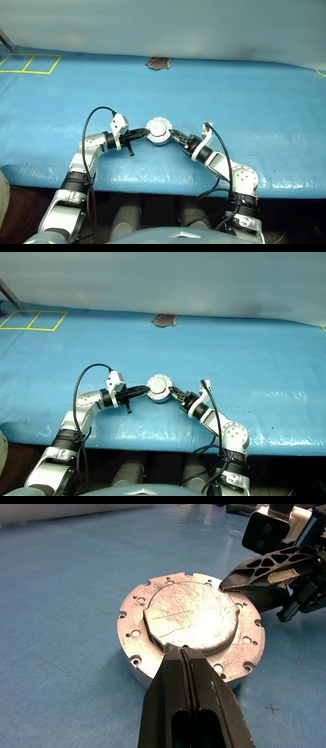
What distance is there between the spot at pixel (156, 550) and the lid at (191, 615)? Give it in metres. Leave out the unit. 0.247
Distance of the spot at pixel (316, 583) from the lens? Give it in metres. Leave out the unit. 0.149
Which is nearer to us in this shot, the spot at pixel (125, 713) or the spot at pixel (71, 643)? spot at pixel (125, 713)
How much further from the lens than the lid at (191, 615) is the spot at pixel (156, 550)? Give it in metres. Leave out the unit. 0.212
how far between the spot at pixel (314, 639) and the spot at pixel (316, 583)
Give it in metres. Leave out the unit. 0.067
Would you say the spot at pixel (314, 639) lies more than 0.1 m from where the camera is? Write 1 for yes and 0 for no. 1
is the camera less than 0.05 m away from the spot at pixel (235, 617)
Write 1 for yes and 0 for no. 0
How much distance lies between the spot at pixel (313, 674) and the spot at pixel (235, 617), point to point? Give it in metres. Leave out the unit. 0.088
